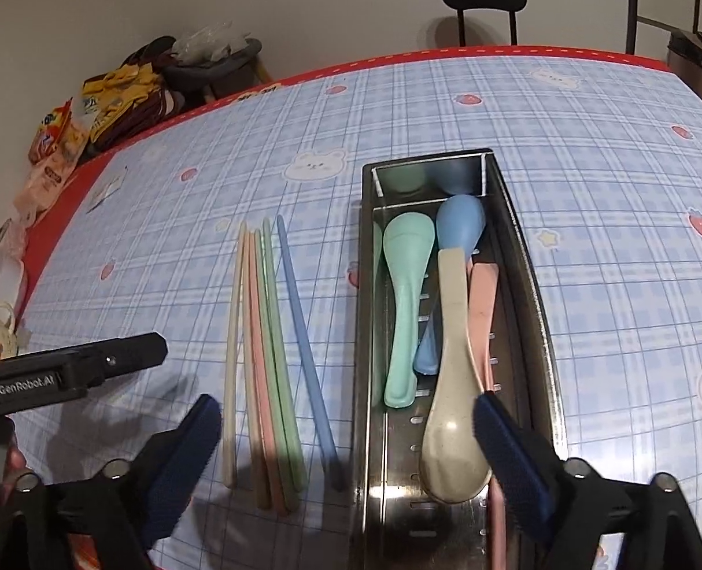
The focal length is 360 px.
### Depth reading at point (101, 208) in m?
0.466

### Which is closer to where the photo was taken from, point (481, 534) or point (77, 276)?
point (481, 534)

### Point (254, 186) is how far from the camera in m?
0.351

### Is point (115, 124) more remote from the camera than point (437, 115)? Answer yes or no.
Yes

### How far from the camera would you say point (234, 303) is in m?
0.268

